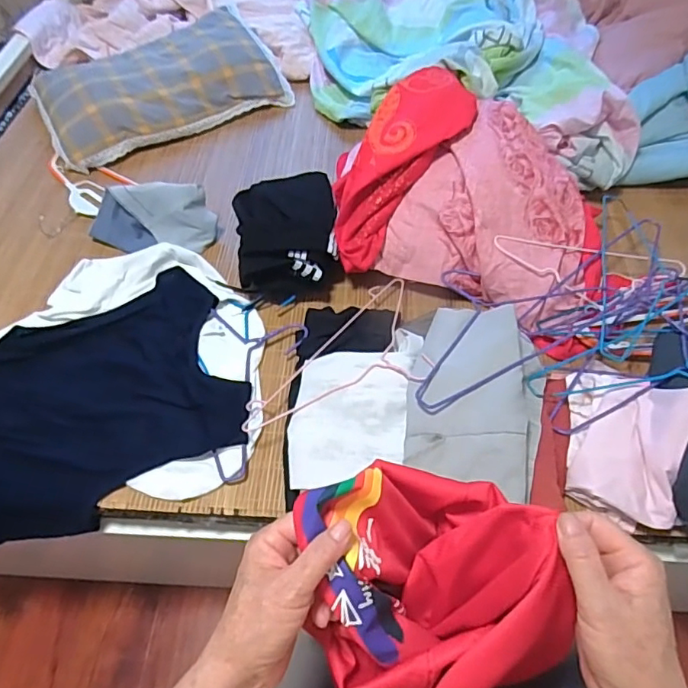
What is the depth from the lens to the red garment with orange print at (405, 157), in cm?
90.8
